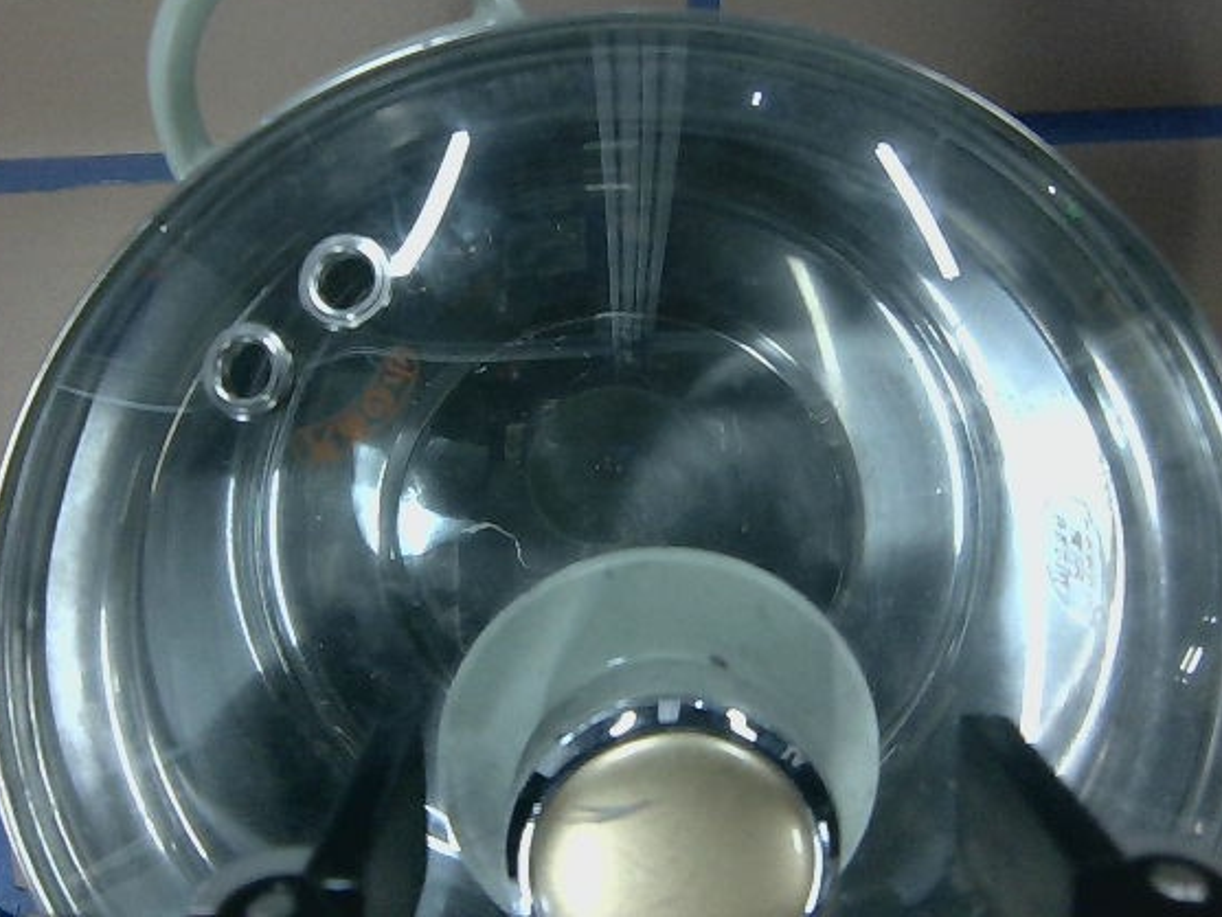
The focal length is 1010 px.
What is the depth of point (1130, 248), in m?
0.178
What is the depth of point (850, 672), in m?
0.158
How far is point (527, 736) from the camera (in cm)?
14.9
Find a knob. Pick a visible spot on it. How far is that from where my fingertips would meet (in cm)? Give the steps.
Where the fingertips would meet: pixel (685, 758), depth ≈ 16.0 cm
Knob: pixel (670, 830), depth ≈ 13.1 cm
Forward = object depth - fingertip depth = 13.1 - 16.0 = -2.9 cm
Right of the fingertips ≈ -0.4 cm
Down from the fingertips ≈ -0.2 cm
Straight-line distance = √(forward² + right² + down²) = √((-2.9)² + (-0.4)² + (-0.2)²) = 2.9 cm
